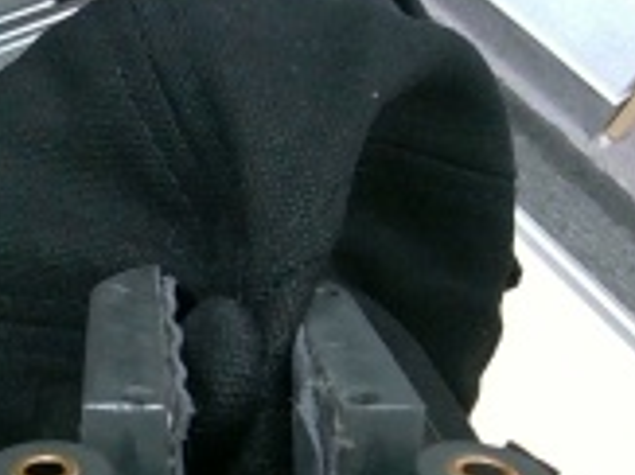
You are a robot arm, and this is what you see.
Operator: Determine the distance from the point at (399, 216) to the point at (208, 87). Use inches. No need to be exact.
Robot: 3 in
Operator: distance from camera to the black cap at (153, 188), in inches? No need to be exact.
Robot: 4 in
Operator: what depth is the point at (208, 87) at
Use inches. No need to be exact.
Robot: 4 in
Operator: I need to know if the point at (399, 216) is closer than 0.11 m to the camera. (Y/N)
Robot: N
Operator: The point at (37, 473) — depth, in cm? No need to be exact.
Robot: 7 cm
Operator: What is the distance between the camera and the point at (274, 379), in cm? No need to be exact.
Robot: 9 cm
